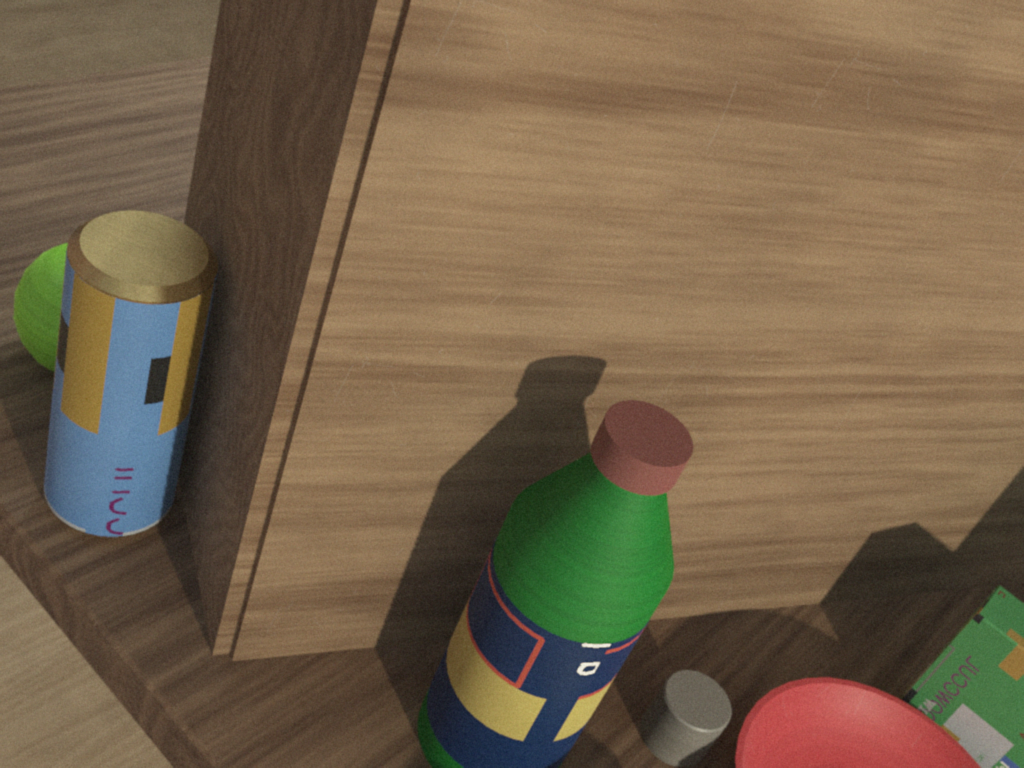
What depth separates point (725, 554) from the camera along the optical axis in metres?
0.540

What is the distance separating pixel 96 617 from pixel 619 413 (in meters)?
0.231

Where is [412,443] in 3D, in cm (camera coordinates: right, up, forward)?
(-3.5, -2.1, 41.8)

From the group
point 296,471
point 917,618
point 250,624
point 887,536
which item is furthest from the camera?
point 917,618

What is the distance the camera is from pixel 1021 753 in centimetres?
51.6

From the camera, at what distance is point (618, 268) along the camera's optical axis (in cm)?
39.2

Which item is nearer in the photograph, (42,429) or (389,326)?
(389,326)

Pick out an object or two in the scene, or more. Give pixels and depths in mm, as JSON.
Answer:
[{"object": "can", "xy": [126, 370], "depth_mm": 437}, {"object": "cylinder", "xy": [685, 718], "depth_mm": 486}]

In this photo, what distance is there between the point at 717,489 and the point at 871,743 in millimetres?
140

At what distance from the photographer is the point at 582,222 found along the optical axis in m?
0.372

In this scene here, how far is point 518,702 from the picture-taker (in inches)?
16.61

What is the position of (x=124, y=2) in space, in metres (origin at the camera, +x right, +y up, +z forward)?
(-0.877, 0.863, 2.709)

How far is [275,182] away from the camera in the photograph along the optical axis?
1.278ft

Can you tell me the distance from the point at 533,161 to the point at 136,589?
25.5 centimetres

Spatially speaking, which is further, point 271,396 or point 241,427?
point 241,427

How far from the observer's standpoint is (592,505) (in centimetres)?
38.3

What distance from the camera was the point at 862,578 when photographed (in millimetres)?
600

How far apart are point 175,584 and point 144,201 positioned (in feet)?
0.898
